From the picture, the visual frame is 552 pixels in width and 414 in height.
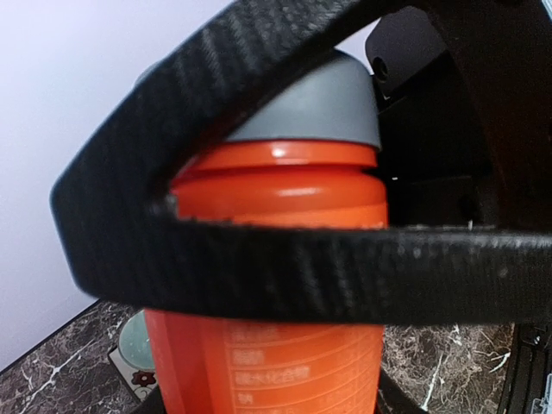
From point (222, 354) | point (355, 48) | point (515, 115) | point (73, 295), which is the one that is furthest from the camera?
point (355, 48)

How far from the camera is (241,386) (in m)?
0.047

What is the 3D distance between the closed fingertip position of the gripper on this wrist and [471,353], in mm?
437

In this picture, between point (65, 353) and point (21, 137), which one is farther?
point (65, 353)

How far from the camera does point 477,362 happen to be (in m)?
0.330

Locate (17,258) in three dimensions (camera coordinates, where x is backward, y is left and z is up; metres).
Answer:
(-0.407, 0.468, -0.093)

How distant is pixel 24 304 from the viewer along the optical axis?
0.425 meters

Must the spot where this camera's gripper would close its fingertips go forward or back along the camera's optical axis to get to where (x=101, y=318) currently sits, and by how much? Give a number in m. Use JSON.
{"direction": "forward", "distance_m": 0.403}

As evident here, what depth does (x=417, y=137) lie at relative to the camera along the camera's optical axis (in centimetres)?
7.5

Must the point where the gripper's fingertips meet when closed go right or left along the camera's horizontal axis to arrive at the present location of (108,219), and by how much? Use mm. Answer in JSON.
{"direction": "left", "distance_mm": 23}

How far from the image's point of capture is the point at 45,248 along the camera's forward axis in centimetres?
45.2

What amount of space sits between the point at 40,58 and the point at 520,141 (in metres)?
0.592

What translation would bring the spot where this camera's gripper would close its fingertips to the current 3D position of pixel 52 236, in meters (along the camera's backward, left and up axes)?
(-0.369, 0.418, 0.000)

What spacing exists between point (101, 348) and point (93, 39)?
568 millimetres

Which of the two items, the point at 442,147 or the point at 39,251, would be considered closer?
the point at 442,147

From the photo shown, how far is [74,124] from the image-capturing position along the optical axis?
449 mm

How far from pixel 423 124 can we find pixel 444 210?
0.078ft

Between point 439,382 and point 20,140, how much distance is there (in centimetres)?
58.9

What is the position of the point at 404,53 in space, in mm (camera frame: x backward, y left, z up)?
(-63, -34, 39)

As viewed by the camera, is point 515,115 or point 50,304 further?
point 50,304

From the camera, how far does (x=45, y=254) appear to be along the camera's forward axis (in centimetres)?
45.3

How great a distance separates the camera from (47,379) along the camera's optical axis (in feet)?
1.203

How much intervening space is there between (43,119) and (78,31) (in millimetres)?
171

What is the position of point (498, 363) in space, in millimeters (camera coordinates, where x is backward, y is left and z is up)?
(-316, -353, -239)

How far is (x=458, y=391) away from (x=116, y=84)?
2.049 feet

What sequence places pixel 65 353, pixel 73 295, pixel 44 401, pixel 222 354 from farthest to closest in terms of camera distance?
pixel 73 295 > pixel 65 353 > pixel 44 401 > pixel 222 354

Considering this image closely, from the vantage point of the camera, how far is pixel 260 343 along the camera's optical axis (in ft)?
0.155
